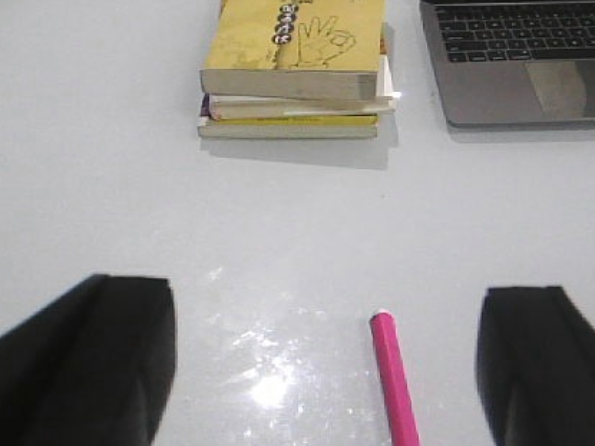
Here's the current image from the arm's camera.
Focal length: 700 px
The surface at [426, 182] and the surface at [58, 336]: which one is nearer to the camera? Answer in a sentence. Between the surface at [426, 182] and the surface at [58, 336], the one more in the foreground is the surface at [58, 336].
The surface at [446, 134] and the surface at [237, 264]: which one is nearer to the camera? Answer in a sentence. Between the surface at [446, 134] and the surface at [237, 264], the one more in the foreground is the surface at [237, 264].
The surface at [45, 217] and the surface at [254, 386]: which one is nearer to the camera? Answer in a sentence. Between the surface at [45, 217] and the surface at [254, 386], the one more in the foreground is the surface at [254, 386].
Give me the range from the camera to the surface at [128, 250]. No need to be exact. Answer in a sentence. Looking through the camera, the surface at [128, 250] is about 0.52 m away.
